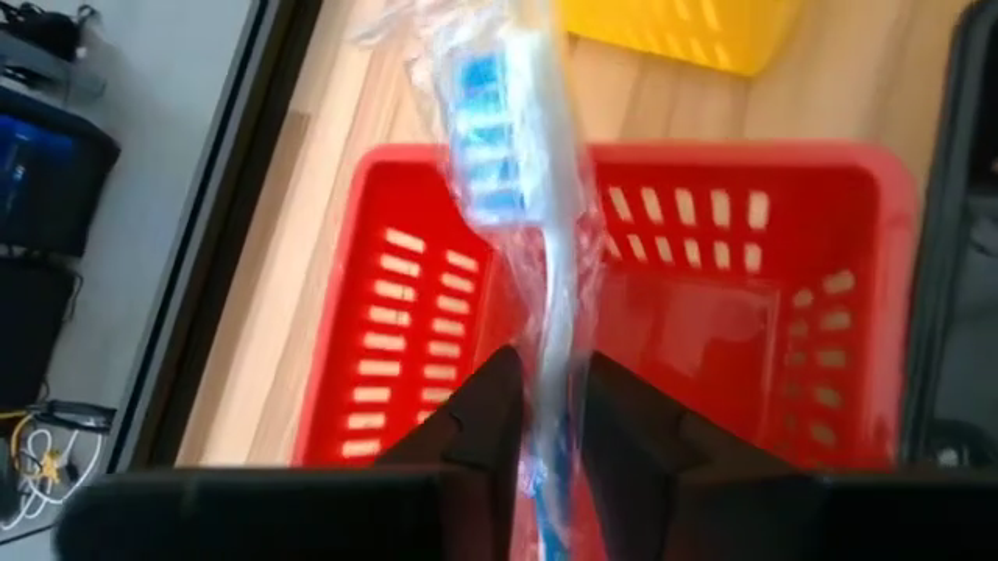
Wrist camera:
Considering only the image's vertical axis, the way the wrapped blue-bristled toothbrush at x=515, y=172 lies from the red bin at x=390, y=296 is up.
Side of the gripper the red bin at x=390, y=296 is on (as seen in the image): left
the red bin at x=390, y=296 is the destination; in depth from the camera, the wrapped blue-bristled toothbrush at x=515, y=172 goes farther
